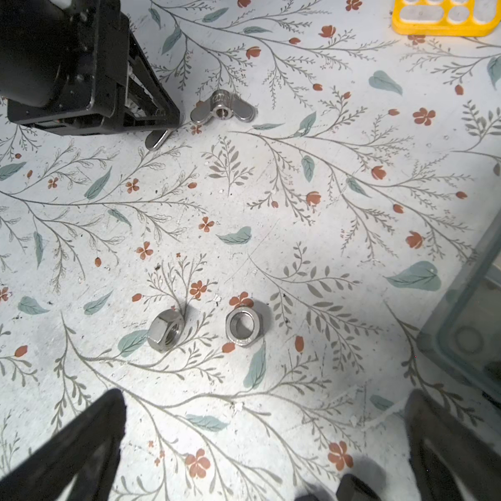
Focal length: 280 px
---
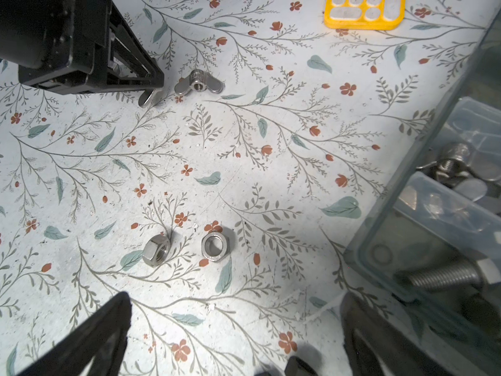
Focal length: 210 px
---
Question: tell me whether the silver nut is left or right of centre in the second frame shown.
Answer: left

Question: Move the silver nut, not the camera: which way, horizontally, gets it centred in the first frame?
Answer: right

